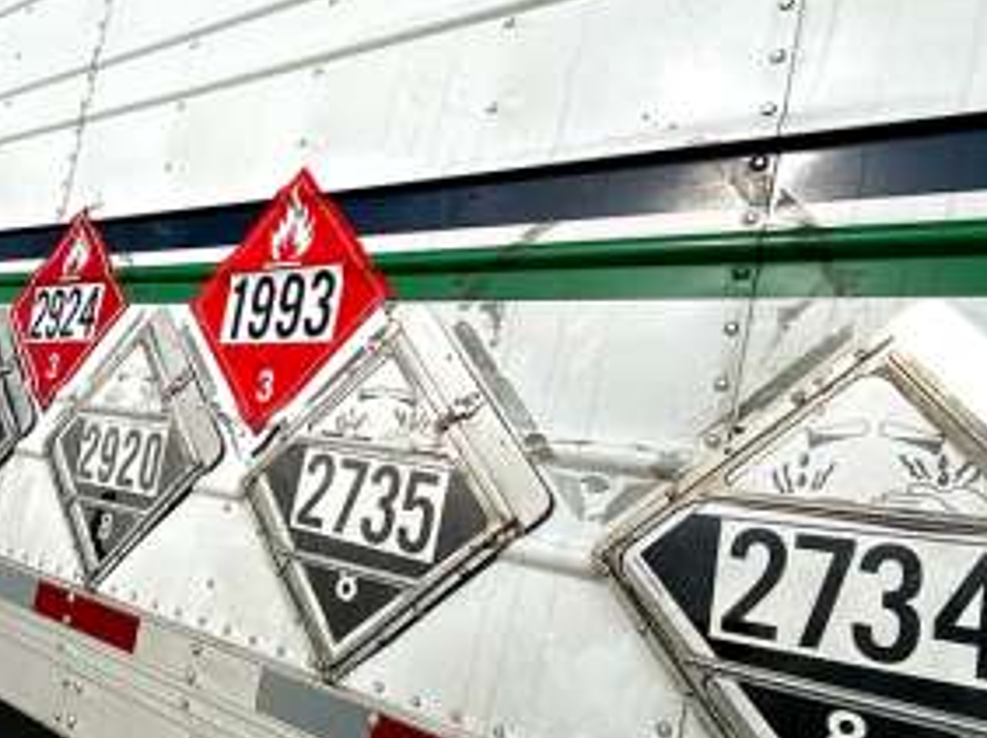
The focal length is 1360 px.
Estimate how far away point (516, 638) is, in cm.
155.9
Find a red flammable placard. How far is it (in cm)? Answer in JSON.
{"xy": [285, 299], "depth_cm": 199.7}
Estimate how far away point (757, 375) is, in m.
1.422
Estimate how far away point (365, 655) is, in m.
1.702
